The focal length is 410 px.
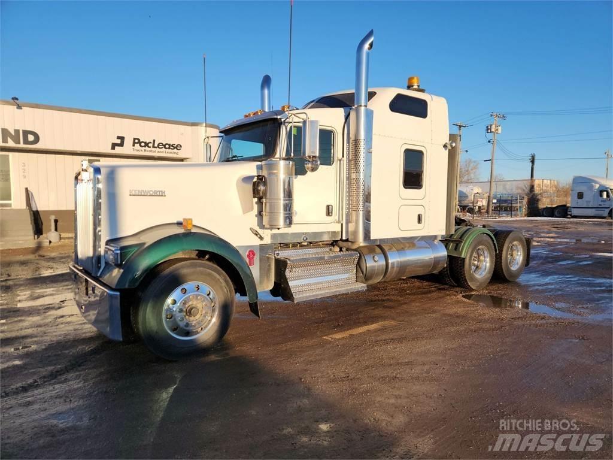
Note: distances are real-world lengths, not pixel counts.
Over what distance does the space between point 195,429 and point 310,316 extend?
3.01 metres

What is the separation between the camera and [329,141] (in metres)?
5.45

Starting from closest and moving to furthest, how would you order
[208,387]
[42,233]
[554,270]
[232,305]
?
1. [208,387]
2. [232,305]
3. [554,270]
4. [42,233]

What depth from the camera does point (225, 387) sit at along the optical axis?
358 centimetres

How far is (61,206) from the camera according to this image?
623 inches

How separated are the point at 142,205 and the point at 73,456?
2.36m

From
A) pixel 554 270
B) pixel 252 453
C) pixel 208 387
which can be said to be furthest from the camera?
pixel 554 270

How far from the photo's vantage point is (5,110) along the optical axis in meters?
13.9

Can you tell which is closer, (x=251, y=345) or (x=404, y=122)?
(x=251, y=345)

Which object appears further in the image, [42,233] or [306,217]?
[42,233]

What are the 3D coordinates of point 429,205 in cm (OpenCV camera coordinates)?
(199, -40, 664)

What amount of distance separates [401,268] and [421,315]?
0.82 meters

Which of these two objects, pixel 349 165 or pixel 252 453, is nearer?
pixel 252 453

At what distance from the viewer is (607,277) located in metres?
8.75

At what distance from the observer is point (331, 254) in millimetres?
5582

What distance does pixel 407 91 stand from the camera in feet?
20.4

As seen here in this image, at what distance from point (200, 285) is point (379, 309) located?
9.74 feet

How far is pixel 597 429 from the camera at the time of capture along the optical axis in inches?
116

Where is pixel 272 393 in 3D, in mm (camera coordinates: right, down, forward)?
(-292, 1387, 3477)

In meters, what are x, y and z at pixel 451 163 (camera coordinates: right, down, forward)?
(2.44, -1.12, 6.89)

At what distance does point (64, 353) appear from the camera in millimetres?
4391

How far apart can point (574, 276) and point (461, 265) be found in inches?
136

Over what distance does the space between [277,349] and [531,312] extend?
3.92 m
